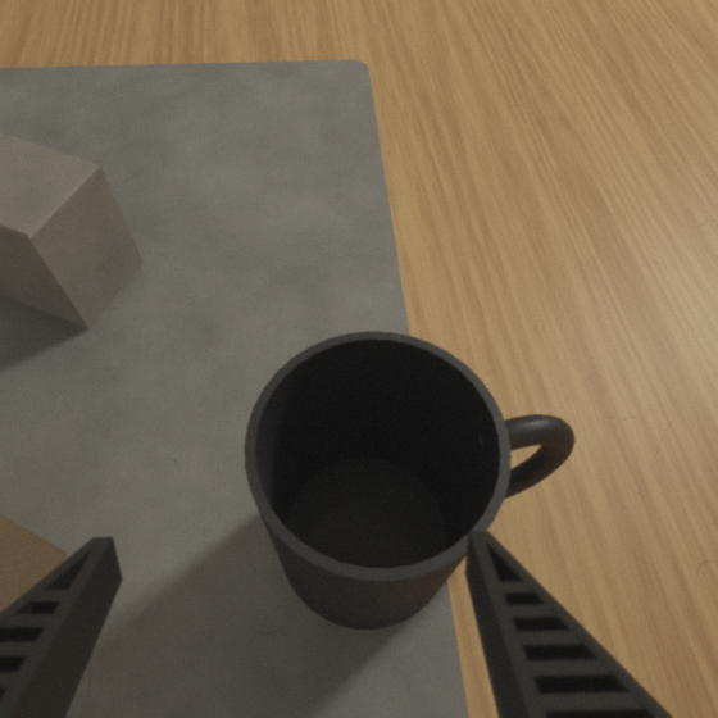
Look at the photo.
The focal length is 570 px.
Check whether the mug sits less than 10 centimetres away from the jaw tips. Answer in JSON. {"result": false}
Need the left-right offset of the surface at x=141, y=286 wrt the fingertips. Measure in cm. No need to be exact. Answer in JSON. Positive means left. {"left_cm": 10}
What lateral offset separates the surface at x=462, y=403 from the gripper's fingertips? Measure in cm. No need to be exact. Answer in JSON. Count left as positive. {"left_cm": -5}
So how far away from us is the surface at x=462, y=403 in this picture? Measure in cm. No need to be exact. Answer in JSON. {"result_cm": 18}
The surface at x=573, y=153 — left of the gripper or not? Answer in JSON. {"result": false}
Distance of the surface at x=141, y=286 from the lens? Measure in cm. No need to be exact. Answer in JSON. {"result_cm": 32}
